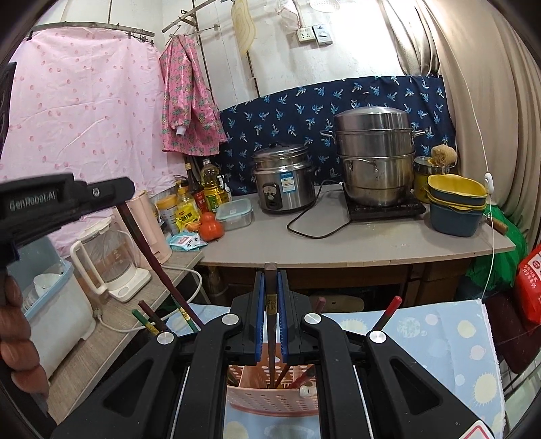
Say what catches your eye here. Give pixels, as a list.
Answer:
- brown chopstick (271, 324)

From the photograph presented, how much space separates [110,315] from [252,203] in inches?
33.37

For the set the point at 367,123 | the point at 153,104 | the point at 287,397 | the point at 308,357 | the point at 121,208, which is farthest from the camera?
the point at 153,104

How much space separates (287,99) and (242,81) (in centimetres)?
33.8

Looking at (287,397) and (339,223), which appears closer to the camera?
(287,397)

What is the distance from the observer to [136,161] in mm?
805

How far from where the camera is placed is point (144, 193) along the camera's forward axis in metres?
0.57

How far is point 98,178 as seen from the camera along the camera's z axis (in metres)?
0.60

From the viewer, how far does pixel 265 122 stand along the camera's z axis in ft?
3.14

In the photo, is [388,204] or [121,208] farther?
[388,204]

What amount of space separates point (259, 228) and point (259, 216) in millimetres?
112

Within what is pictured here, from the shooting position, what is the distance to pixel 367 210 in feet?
2.14

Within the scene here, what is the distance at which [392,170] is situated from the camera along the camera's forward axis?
1.844ft

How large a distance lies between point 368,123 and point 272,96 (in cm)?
56.6

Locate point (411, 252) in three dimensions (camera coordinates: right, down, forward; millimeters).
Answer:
(372, 68, 468)

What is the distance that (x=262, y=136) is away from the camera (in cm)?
100.3

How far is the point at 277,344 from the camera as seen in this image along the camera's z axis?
0.778 ft

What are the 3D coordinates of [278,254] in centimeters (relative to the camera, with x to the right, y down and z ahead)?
(2.0, 8.0, 60.7)
